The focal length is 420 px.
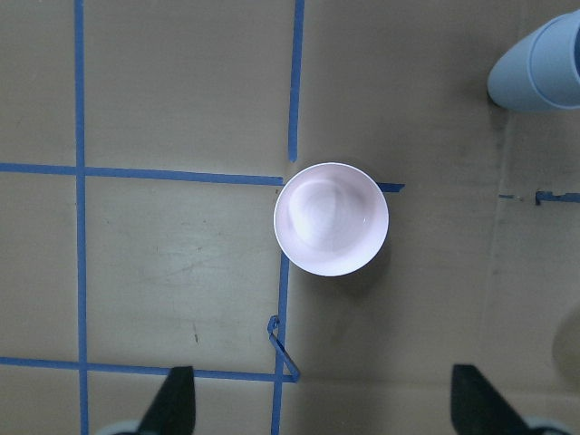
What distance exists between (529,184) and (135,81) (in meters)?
0.455

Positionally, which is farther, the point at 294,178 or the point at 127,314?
the point at 127,314

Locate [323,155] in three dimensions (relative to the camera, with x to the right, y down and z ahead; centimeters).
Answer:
(3.4, -6.9, 47.1)

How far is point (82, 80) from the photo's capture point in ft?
1.519

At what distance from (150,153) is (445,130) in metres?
0.330

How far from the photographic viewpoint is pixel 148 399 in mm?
518

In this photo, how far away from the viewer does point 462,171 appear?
0.471 meters

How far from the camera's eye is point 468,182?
1.550ft

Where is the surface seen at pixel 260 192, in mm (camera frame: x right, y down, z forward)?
(-38, -28, 478)

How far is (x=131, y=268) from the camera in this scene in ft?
1.619

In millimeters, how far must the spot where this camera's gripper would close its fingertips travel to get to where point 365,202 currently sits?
312

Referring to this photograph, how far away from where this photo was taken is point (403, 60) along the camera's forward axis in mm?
455

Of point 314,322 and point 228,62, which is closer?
point 228,62

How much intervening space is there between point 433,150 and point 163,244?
326 mm

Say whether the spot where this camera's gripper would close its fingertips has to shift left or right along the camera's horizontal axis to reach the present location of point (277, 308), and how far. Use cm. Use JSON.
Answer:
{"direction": "left", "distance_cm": 3.1}

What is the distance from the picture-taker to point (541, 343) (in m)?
0.498

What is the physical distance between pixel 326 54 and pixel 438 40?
12.1cm

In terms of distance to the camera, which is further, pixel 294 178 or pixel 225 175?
pixel 225 175

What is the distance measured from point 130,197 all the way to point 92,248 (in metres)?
0.078

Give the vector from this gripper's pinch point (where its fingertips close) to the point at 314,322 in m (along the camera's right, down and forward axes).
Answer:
(0.013, 0.067, 0.339)

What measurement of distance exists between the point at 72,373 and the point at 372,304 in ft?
1.238

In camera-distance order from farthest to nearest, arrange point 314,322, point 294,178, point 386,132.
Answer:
1. point 314,322
2. point 386,132
3. point 294,178

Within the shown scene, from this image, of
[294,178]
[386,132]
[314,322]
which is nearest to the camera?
[294,178]

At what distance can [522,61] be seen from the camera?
0.373 meters

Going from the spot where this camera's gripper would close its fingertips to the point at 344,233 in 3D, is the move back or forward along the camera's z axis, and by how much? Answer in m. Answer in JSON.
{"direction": "forward", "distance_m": 0.318}

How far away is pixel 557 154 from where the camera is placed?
466 mm

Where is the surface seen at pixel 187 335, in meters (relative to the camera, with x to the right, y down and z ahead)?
(-0.129, 0.143, 0.505)
